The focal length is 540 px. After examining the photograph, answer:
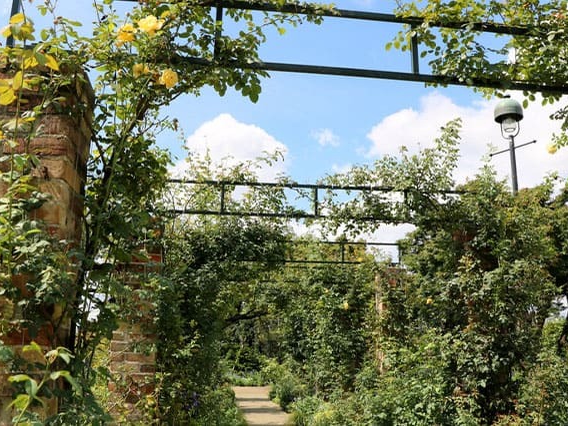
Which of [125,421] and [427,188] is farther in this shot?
[427,188]

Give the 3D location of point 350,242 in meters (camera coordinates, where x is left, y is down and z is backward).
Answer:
(-0.88, 0.39, -7.21)

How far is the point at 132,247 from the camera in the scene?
240 centimetres

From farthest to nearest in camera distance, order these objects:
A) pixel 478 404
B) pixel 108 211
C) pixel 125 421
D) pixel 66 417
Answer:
pixel 478 404 → pixel 125 421 → pixel 108 211 → pixel 66 417

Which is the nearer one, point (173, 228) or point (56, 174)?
point (56, 174)

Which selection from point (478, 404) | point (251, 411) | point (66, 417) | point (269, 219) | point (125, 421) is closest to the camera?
point (66, 417)

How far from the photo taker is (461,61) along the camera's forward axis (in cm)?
324

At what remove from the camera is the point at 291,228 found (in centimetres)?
730

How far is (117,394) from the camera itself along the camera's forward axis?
4.14m

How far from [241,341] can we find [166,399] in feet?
45.0

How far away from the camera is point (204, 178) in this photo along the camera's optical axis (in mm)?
6836

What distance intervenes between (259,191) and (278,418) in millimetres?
5853

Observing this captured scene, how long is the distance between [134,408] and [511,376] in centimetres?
352

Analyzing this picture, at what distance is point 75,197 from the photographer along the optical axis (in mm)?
2004

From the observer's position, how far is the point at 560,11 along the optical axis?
335 cm

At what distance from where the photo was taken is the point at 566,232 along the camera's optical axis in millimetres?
10133

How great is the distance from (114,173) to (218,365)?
209 inches

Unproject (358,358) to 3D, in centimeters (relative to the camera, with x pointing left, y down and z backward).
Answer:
(-122, 238, -889)

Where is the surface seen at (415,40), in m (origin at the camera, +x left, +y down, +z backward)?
(-0.76, -1.00, -3.15)

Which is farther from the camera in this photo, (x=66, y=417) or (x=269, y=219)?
(x=269, y=219)

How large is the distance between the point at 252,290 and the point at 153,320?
539cm

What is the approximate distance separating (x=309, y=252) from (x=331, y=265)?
95 centimetres

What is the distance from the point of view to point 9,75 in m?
1.95
